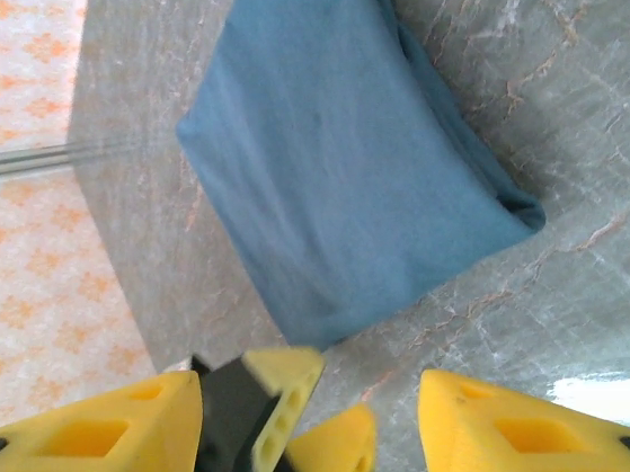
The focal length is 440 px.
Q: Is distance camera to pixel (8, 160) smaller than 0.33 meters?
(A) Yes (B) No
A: B
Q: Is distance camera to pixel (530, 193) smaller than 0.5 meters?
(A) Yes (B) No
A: A
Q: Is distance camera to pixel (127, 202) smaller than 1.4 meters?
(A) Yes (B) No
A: A
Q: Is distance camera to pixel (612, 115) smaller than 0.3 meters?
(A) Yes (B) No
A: A
